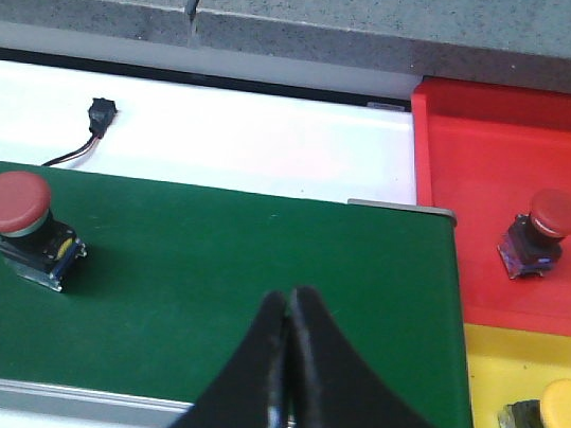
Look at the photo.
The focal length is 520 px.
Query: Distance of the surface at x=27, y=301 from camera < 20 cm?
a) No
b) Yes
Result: a
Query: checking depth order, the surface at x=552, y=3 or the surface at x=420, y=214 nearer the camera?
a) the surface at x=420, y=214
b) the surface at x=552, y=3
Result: a
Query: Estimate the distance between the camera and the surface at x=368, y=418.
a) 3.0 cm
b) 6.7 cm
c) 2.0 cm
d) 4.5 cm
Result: b
